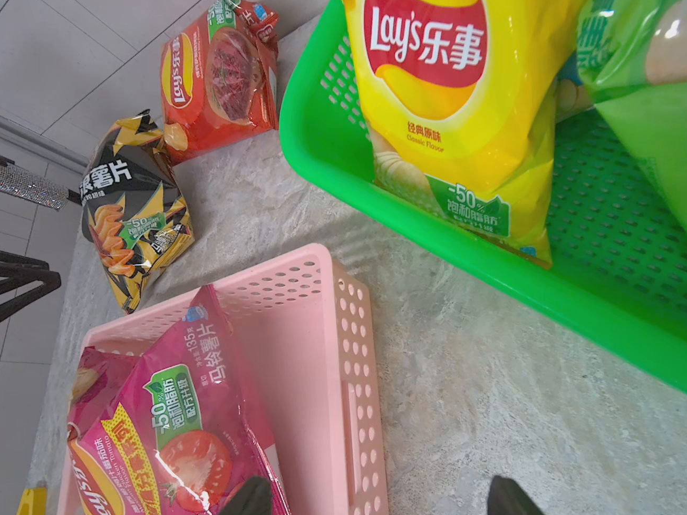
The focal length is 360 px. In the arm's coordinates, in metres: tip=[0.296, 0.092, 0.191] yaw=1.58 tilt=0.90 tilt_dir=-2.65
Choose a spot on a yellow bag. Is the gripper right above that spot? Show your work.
Yellow bag: pixel (462, 26)
Spot straight below the gripper: (511, 441)
Gap right in the picture ≈ 0.023 m (measured in the arm's xy plane; from this camera angle, the point appears left of the landing spot)
Gap up in the picture ≈ 0.175 m
Picture right, in the arm's axes = (cos(yaw), sin(yaw)) = (cos(1.58), sin(1.58)) = (-0.009, 1.000)
Picture up, in the arm's axes = (-sin(yaw), cos(yaw)) = (-1.000, -0.009)
Move = gap right × picture right + gap up × picture up = 0.023 × (-0.009, 1.000) + 0.175 × (-1.000, -0.009) = (-0.175, 0.021) m
Goal = tip + move = (0.296, 0.092) + (-0.175, 0.021) = (0.121, 0.113) m
Length of the move = √((-0.175)² + 0.021²) = 0.176 m
Lined up (within 0.02 m)? 0.176 ≥ 0.02, so no
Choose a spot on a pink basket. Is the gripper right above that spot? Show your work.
Pink basket: pixel (297, 305)
Spot straight below the gripper: (511, 441)
Gap right in the picture ≈ -0.187 m
Gap up in the picture ≈ 0.107 m
Picture right, in the arm's axes = (cos(yaw), sin(yaw)) = (cos(1.58), sin(1.58)) = (-0.009, 1.000)
Picture up, in the arm's axes = (-sin(yaw), cos(yaw)) = (-1.000, -0.009)
Move = gap right × picture right + gap up × picture up = -0.187 × (-0.009, 1.000) + 0.107 × (-1.000, -0.009) = (-0.105, -0.188) m
Goal = tip + move = (0.296, 0.092) + (-0.105, -0.188) = (0.191, -0.096) m
Length of the move = √((-0.105)² + (-0.188)²) = 0.215 m
Lined up (within 0.02 m)? 0.215 ≥ 0.02, so no
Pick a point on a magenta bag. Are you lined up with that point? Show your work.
Magenta bag: pixel (170, 439)
Spot straight below the gripper: (511, 441)
Gap right in the picture ≈ -0.225 m
Gap up in the picture ≈ -0.004 m
Picture right, in the arm's axes = (cos(yaw), sin(yaw)) = (cos(1.58), sin(1.58)) = (-0.009, 1.000)
Picture up, in the arm's axes = (-sin(yaw), cos(yaw)) = (-1.000, -0.009)
Move = gap right × picture right + gap up × picture up = -0.225 × (-0.009, 1.000) + (-0.004) × (-1.000, -0.009) = (0.006, -0.225) m
Goal = tip + move = (0.296, 0.092) + (0.006, -0.225) = (0.302, -0.133) m
Length of the move = √(0.006² + (-0.225)²) = 0.225 m
Lined up (within 0.02 m)? 0.225 ≥ 0.02, so no
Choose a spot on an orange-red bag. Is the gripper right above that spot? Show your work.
Orange-red bag: pixel (220, 59)
Spot straight below the gripper: (511, 441)
Gap right in the picture ≈ -0.253 m
Gap up in the picture ≈ 0.356 m
Picture right, in the arm's axes = (cos(yaw), sin(yaw)) = (cos(1.58), sin(1.58)) = (-0.009, 1.000)
Picture up, in the arm's axes = (-sin(yaw), cos(yaw)) = (-1.000, -0.009)
Move = gap right × picture right + gap up × picture up = -0.253 × (-0.009, 1.000) + 0.356 × (-1.000, -0.009) = (-0.354, -0.256) m
Goal = tip + move = (0.296, 0.092) + (-0.354, -0.256) = (-0.058, -0.164) m
Length of the move = √((-0.354)² + (-0.256)²) = 0.437 m
Lined up (within 0.02 m)? 0.437 ≥ 0.02, so no
